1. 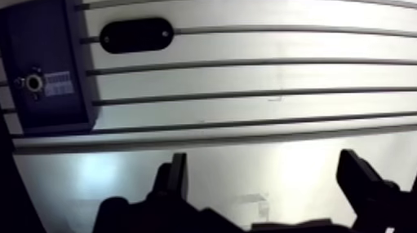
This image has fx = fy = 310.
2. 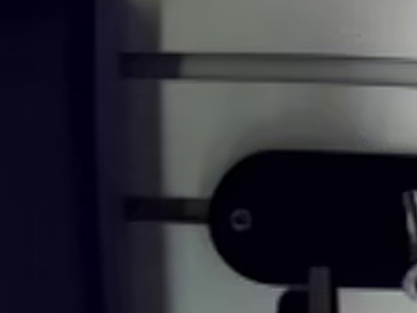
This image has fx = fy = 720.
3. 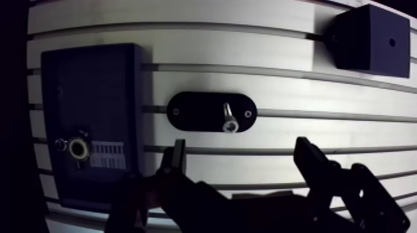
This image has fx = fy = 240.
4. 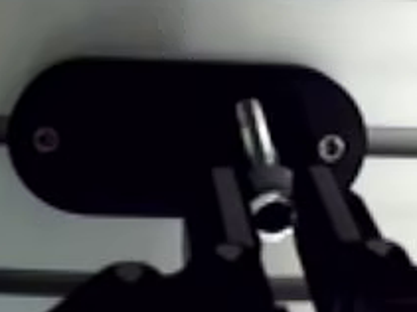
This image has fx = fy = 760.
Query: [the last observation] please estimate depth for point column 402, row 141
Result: 24.1 cm
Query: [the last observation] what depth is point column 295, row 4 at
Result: 21.9 cm
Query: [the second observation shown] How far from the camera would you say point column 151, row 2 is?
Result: 24.4 cm
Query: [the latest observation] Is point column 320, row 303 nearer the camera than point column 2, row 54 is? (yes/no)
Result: yes
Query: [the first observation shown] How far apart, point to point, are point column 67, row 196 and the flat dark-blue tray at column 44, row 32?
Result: 30.1 cm
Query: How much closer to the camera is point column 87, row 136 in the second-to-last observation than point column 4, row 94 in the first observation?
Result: 17.0 cm
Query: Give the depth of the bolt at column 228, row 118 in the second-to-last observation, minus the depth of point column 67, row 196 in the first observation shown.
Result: -29.6 cm
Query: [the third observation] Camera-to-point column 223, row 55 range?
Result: 26.9 cm
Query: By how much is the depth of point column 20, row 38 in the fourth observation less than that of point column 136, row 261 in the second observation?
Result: 4.3 cm
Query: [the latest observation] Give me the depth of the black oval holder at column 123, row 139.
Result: 21.4 cm
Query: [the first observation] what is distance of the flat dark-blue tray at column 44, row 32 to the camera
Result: 40.3 cm
